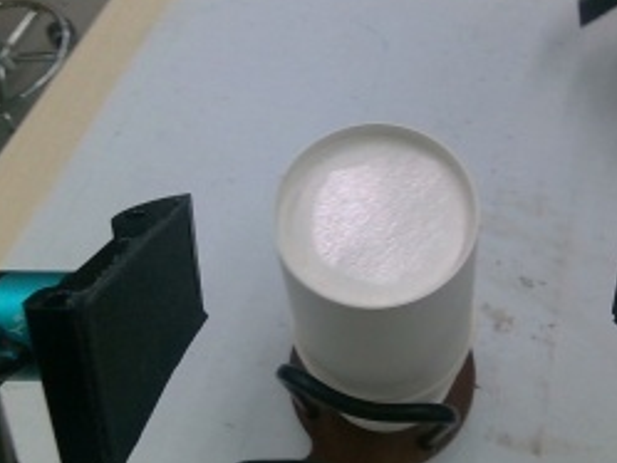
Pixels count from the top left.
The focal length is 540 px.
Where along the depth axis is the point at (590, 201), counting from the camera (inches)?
It's roughly 13.6 in from the lens.
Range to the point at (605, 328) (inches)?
12.2 in or so.
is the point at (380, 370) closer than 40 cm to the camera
yes
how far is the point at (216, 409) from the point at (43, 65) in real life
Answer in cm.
~123.0 cm
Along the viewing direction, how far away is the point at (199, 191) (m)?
Close to 0.390 m.
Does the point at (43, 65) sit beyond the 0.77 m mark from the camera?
yes
